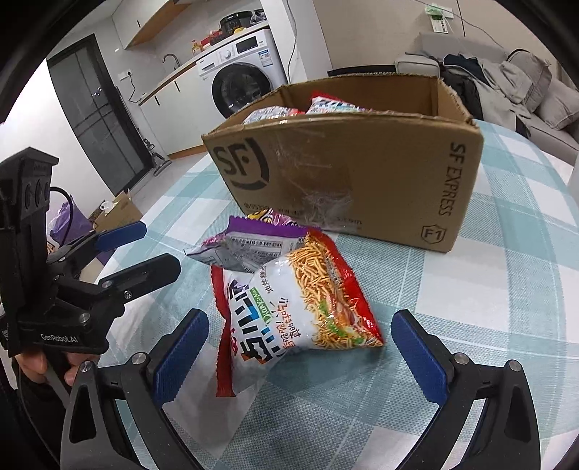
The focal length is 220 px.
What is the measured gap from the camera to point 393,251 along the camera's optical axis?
15.7 centimetres

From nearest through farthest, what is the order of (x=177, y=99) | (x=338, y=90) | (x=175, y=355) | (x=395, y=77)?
(x=175, y=355), (x=395, y=77), (x=338, y=90), (x=177, y=99)

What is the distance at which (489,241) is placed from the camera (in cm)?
13.4

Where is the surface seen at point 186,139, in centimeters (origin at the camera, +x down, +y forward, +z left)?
(-110.5, 179.8, 112.7)

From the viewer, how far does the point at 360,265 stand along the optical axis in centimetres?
15.8

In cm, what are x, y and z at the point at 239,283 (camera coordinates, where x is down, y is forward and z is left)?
(1.9, 12.3, 3.5)

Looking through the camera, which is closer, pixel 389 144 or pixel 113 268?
pixel 389 144

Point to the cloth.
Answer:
(507,289)

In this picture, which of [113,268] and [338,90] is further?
[113,268]

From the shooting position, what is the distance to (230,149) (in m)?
0.159

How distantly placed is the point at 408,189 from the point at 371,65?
175.4 cm

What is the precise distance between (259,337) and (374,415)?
0.258ft

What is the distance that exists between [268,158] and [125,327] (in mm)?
234

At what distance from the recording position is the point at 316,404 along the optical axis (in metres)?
0.106

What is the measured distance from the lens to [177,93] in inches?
53.40

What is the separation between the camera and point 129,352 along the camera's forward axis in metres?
0.159

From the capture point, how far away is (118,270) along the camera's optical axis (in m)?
0.256

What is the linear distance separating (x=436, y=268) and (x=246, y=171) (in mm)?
168
